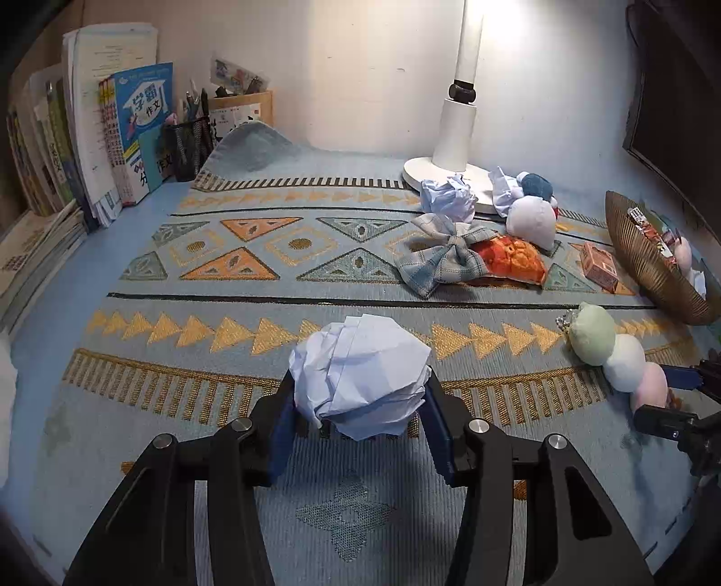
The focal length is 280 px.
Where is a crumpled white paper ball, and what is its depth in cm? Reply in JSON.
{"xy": [361, 374], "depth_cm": 8.9}
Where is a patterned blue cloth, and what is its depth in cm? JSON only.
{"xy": [225, 293], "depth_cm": 18.0}
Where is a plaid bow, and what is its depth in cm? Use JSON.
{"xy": [444, 255], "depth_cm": 18.4}
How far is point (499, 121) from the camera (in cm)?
34.2
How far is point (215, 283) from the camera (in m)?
0.19
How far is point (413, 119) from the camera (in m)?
0.36
